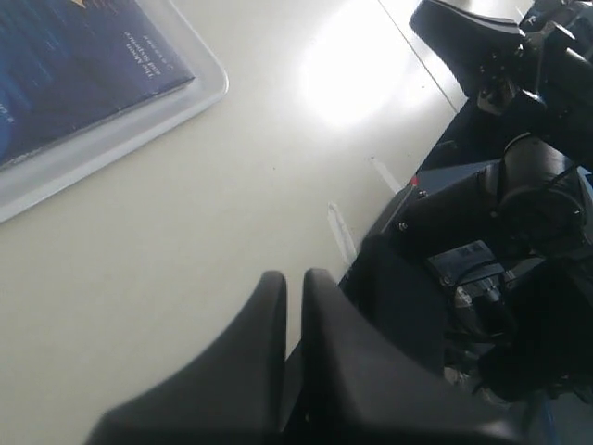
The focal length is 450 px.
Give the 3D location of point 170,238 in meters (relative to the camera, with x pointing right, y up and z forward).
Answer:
(-0.086, -0.026, 0.317)

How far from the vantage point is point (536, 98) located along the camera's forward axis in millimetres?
301

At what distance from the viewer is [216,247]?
0.337 m

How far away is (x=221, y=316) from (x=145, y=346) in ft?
0.185

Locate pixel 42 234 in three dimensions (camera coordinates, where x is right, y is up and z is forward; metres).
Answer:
(-0.146, -0.019, 0.266)

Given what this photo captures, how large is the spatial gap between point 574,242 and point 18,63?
40.4 cm

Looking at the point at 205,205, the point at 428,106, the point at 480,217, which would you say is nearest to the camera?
the point at 205,205

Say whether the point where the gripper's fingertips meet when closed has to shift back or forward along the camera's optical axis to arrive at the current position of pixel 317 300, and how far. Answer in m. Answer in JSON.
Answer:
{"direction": "back", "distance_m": 0.023}

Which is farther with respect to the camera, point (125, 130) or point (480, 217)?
point (480, 217)

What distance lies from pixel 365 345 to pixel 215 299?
0.252m

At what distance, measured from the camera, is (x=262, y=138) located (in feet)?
1.376

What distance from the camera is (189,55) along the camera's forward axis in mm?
395

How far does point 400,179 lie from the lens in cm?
54.3

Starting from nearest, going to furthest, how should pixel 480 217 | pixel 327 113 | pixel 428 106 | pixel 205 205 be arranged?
pixel 205 205, pixel 480 217, pixel 327 113, pixel 428 106

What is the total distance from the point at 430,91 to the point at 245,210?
455mm

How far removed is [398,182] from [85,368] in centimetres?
38.9

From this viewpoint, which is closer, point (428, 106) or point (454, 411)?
point (454, 411)

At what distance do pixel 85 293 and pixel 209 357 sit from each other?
0.223 metres

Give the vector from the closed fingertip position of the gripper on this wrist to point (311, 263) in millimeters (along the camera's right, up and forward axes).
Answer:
(13, -21, 273)

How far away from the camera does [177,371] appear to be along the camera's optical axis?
0.926 ft

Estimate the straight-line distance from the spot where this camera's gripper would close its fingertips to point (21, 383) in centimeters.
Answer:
18.7

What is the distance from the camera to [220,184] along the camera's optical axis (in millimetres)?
364

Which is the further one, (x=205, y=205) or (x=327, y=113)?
(x=327, y=113)

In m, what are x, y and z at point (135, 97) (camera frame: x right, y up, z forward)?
(-0.115, 0.075, 0.331)

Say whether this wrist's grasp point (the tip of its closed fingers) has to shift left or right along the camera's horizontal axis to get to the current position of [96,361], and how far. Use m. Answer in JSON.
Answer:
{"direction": "left", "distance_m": 0.112}

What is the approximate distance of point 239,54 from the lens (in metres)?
0.450

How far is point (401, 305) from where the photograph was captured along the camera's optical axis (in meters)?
0.415
